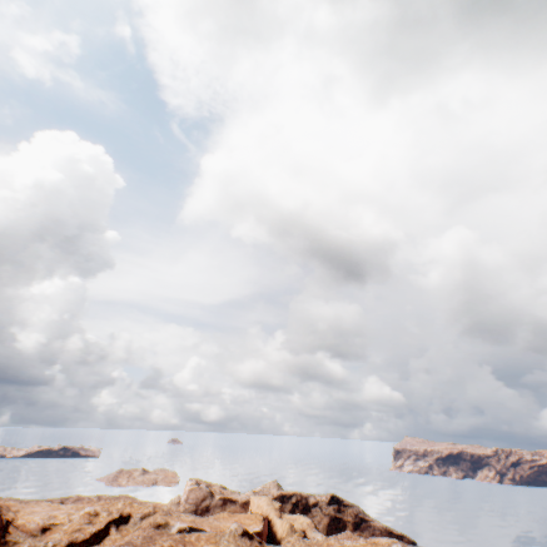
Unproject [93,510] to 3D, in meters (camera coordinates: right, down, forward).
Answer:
(-27.86, 37.07, 68.66)

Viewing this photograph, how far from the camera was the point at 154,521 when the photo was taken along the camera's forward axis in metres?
62.2

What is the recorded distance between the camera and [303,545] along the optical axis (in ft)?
202

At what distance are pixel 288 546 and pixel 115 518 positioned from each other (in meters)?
26.8

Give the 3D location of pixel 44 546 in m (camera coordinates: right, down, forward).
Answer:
(-28.64, 34.46, 56.17)

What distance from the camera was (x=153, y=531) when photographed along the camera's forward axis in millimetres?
56597

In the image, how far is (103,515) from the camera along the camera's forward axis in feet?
224

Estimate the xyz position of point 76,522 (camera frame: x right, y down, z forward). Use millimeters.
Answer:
(-28451, 36511, 64555)

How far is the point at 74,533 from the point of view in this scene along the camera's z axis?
60.3m

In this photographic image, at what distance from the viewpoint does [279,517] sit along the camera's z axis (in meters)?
83.1

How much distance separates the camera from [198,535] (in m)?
59.0

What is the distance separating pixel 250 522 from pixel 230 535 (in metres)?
21.7

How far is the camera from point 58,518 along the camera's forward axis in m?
66.6

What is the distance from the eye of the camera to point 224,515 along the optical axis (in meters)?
79.3
